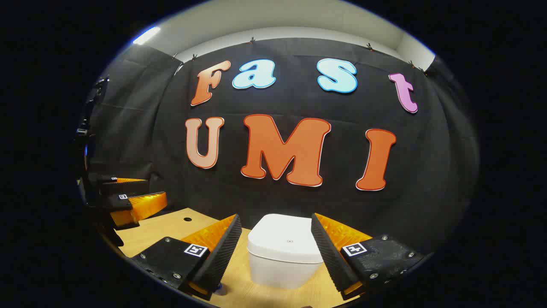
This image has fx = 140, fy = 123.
the spot at column 301, row 162 range from camera (cm): 52
the spot at column 366, row 117 camera distance (cm): 45
the bin at pixel column 285, row 252 z distance from camera (cm): 21
depth at the spot at column 302, row 208 (cm): 54
sensor-to-spot at column 285, row 113 distance (cm): 53
less depth (the spot at column 283, row 152 vs the spot at column 228, row 248): spot at column 228, row 248
